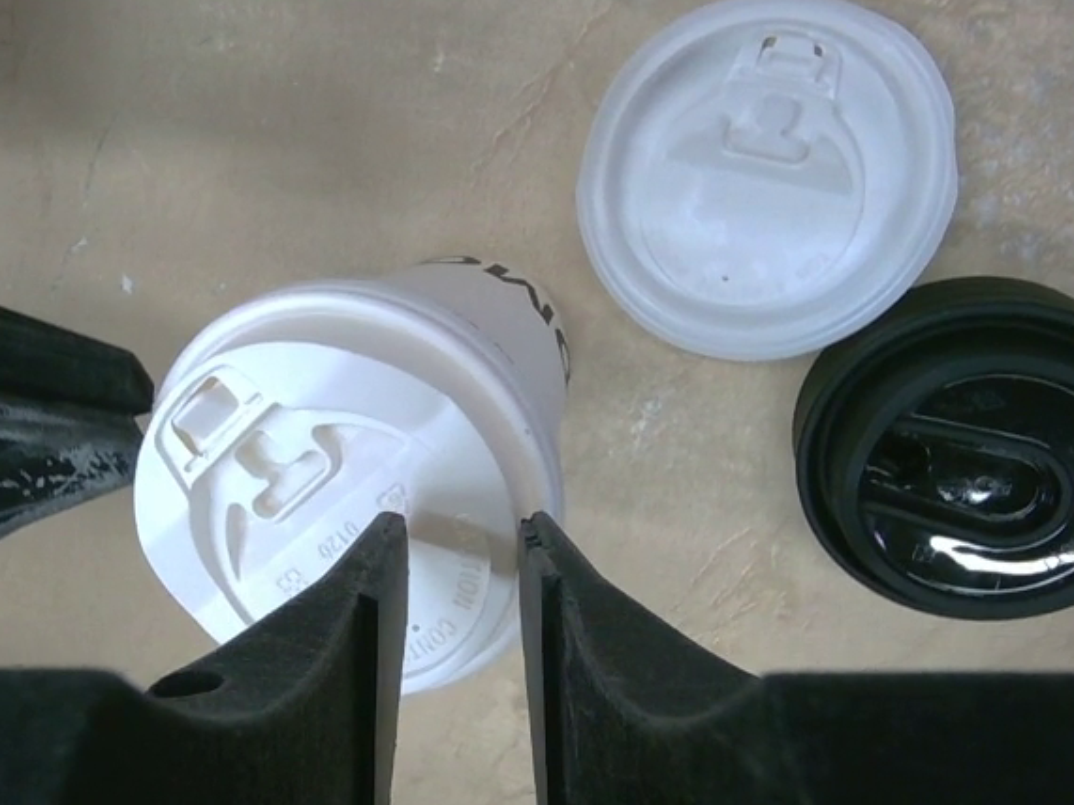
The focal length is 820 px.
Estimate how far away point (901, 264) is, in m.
0.209
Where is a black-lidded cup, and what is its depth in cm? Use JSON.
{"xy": [999, 473], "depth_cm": 19.9}
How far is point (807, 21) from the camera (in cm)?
19.7
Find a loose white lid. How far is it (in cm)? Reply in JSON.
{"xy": [770, 168], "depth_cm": 21.7}
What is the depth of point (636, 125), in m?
0.220
